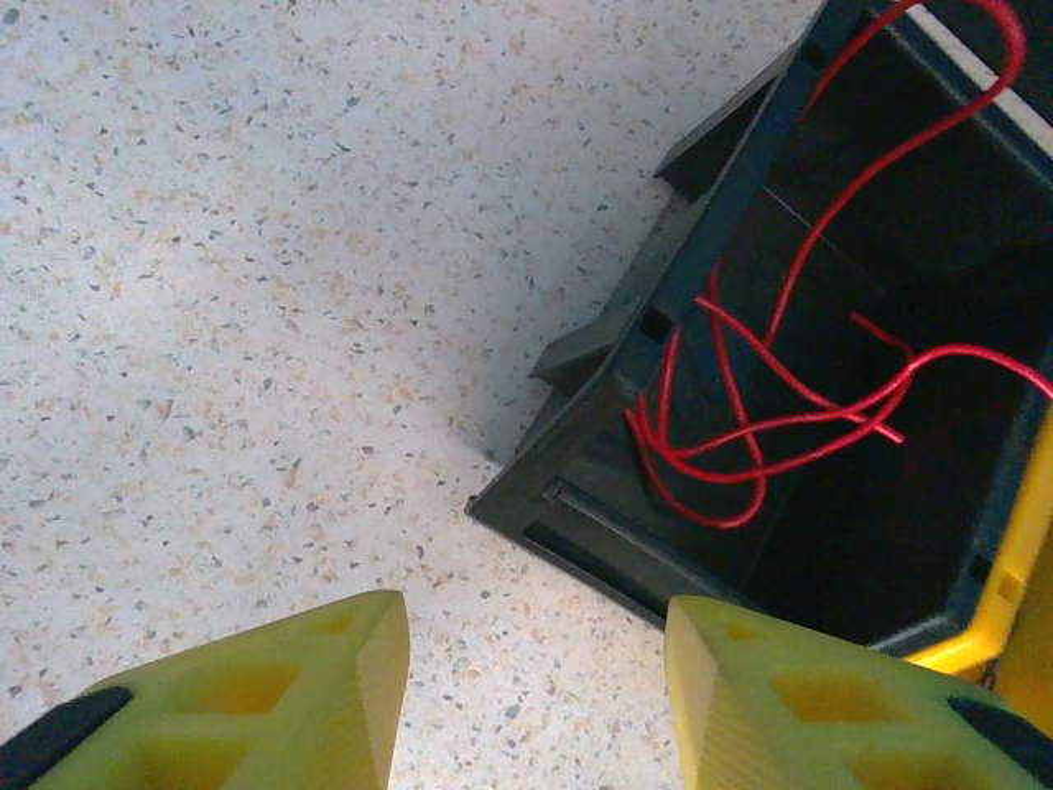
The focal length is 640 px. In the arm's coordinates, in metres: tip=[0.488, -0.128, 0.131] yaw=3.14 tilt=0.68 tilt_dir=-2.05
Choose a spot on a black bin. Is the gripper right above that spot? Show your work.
Black bin: pixel (626, 545)
Spot straight below the gripper: (411, 543)
Gap right in the picture ~ 0.052 m
Gap up in the picture ~ 0.003 m
Picture right, in the arm's axes = (cos(yaw), sin(yaw)) = (cos(3.14), sin(3.14)) = (-1.000, 0.002)
Picture up, in the arm's axes = (-sin(yaw), cos(yaw)) = (-0.002, -1.000)
Move = gap right * picture right + gap up * picture up = 0.052 * (-1.000, 0.002) + 0.003 * (-0.002, -1.000) = (-0.052, -0.003) m
Goal = tip + move = (0.488, -0.128) + (-0.052, -0.003) = (0.436, -0.131) m
Length of the move = sqrt((-0.052)**2 + (-0.003)**2) = 0.052 m
Lined up (within 0.02 m)? 0.052 >= 0.02, so no
